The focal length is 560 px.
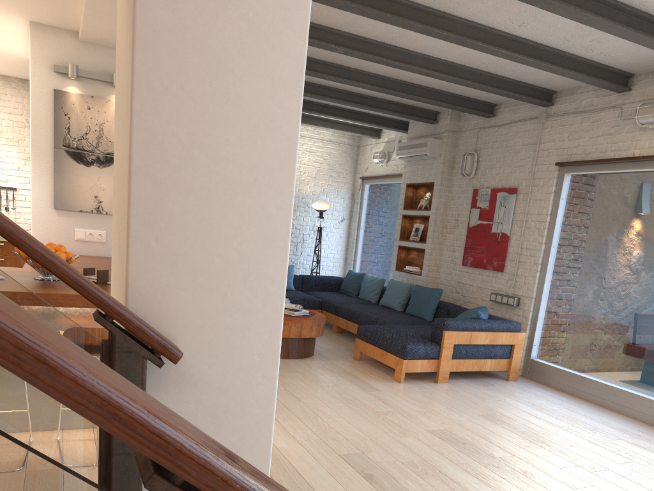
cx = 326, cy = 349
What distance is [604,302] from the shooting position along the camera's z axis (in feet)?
17.8

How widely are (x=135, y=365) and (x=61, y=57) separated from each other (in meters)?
4.56

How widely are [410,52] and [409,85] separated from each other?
1.11m

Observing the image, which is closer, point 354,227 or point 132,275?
point 132,275

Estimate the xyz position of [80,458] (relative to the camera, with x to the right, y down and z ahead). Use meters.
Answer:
(-0.64, 0.28, 1.45)

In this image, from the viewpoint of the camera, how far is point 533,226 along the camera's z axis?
6.10 metres

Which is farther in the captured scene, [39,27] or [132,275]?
[39,27]

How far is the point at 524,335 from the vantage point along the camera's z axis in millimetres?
5931

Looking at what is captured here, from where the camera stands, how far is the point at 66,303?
2.95 m

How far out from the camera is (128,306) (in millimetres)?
1464

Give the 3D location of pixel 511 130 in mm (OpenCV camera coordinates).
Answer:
(2124, -2517, 6397)

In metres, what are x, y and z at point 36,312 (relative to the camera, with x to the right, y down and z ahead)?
(-0.69, -0.09, 1.32)

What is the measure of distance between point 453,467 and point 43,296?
259cm

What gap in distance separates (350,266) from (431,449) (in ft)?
21.3

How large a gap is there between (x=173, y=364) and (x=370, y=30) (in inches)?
165

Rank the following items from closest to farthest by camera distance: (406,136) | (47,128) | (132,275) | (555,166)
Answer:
(132,275) < (47,128) < (555,166) < (406,136)

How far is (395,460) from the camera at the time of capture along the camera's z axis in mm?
3558

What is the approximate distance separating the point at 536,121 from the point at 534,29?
1.94 meters

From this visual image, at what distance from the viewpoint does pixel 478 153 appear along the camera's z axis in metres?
6.91

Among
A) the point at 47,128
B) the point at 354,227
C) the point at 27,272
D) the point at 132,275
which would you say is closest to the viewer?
the point at 132,275

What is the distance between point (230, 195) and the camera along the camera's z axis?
1.51 metres

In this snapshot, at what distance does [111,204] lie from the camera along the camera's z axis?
5173 mm

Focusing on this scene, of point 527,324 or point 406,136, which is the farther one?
point 406,136
